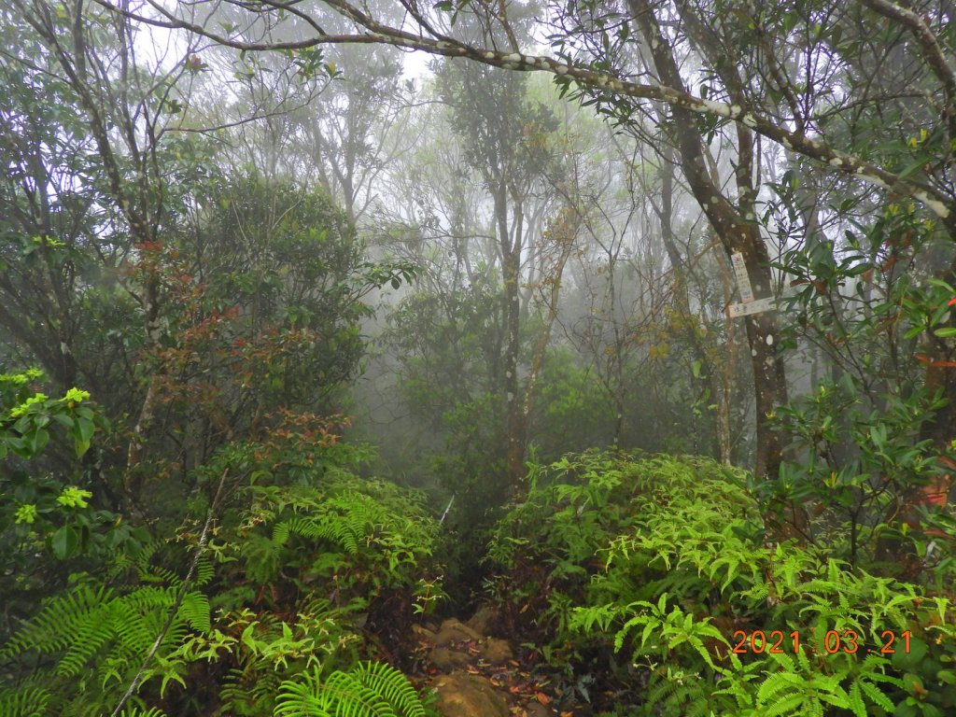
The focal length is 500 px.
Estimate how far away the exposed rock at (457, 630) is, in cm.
397.9
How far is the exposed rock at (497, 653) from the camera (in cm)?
373.6
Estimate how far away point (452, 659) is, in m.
3.555
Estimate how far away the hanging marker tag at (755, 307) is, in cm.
327.5
